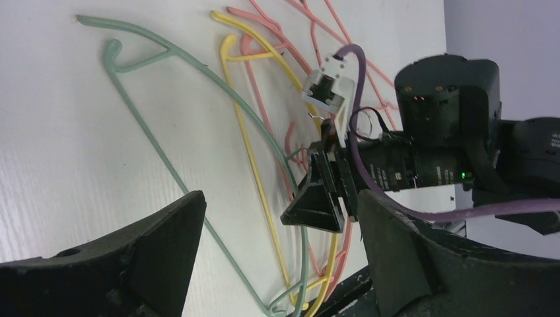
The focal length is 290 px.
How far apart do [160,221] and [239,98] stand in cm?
24.8

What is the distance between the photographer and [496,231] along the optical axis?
0.706 metres

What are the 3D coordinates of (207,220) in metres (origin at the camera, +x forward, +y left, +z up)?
(0.311, 0.084, -0.067)

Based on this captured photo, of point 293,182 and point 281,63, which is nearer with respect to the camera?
point 281,63

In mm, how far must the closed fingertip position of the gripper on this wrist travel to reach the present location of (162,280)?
71

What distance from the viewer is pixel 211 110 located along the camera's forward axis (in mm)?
315

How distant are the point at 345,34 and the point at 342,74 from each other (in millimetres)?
234

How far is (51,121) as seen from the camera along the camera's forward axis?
9.03 inches

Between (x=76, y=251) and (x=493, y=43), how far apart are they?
840 millimetres

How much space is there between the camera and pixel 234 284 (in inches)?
13.13

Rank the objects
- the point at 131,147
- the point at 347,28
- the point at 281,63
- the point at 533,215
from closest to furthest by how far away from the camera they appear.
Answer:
the point at 533,215 < the point at 131,147 < the point at 281,63 < the point at 347,28

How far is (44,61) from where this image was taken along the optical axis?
22.6 centimetres

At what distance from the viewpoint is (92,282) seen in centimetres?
6.0

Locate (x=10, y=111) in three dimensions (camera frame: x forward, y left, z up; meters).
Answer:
(0.214, 0.208, 0.036)

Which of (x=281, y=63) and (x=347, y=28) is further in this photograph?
(x=347, y=28)

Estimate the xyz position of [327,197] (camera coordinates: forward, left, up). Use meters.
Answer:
(0.290, -0.043, -0.039)

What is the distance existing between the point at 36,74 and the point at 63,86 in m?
0.018

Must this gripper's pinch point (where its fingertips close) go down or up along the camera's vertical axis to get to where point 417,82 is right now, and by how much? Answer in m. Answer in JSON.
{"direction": "up", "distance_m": 0.076}

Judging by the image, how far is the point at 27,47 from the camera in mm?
220

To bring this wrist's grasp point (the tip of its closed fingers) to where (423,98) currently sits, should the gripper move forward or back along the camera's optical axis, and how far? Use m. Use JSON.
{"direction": "forward", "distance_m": 0.055}

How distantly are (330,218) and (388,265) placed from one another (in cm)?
20.3

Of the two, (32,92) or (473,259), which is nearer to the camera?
(473,259)

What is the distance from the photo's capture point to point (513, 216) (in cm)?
21.5

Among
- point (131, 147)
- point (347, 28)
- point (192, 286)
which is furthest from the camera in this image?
point (347, 28)

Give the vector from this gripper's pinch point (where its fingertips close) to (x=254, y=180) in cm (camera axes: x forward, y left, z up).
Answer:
(20.1, 3.5, -0.7)

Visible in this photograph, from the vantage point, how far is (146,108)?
0.897 feet

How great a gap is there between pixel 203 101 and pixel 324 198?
166 millimetres
